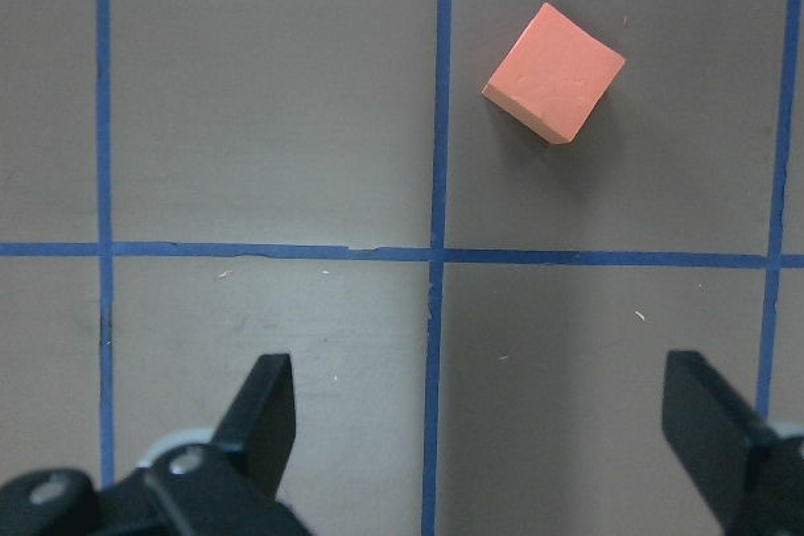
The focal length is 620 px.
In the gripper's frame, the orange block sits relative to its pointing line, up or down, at 7.4 cm up.
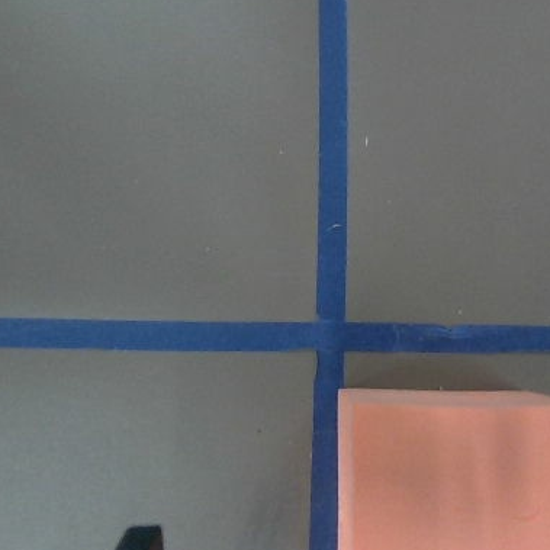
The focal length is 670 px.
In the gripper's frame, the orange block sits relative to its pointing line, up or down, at 1.0 cm up.
